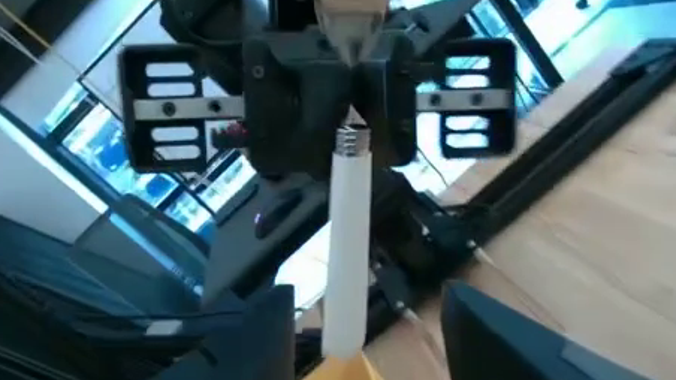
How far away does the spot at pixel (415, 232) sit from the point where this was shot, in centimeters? 57.3 centimeters
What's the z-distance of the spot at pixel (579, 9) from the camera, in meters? 3.283 meters
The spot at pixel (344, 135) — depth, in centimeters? 18.0 centimeters
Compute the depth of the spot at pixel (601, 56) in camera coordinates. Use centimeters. 69.1 centimeters
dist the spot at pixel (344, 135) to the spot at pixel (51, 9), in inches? 129.7 inches
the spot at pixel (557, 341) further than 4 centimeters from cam yes
